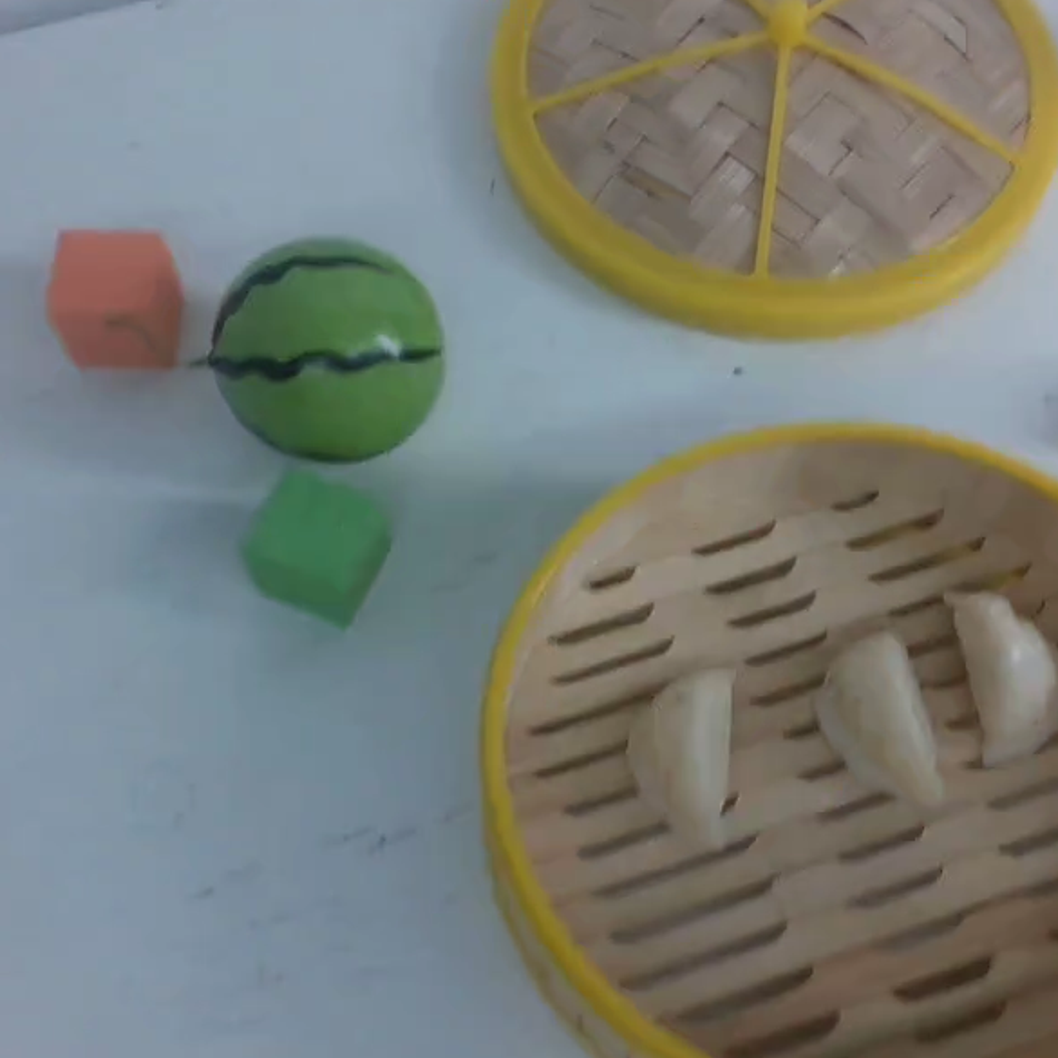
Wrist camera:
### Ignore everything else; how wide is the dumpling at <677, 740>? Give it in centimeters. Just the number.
3.0

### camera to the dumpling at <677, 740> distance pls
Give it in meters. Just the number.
0.485

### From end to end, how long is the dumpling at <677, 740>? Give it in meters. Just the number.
0.047

